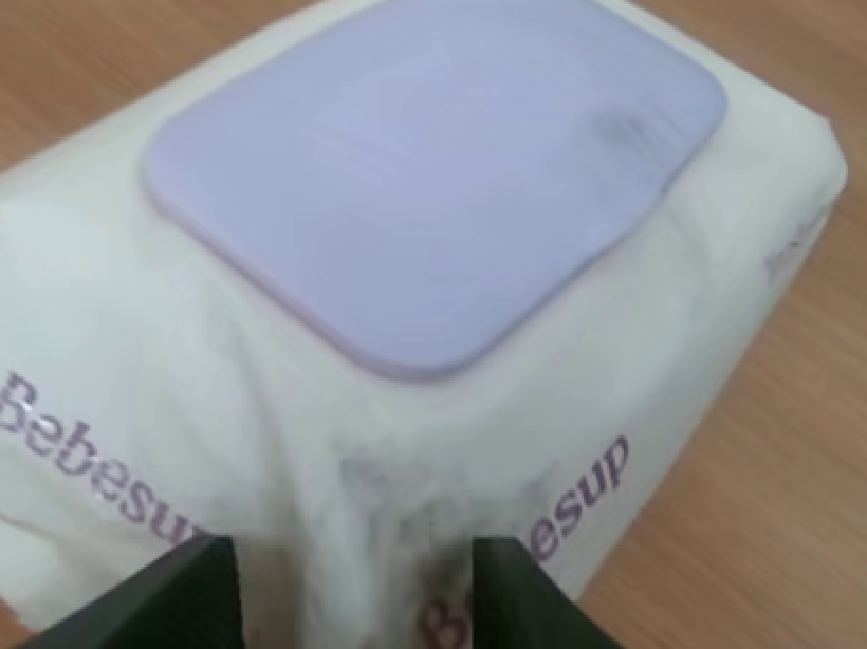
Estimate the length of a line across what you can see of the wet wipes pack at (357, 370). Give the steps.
Actual size ≈ 11.9 cm
Edge pixels: (34, 158), (616, 540)
Apparent size = √((616 − 34)² + (540 − 158)²) = 696 px
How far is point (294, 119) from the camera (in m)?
0.138
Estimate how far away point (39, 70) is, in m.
0.235
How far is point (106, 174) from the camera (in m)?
0.129
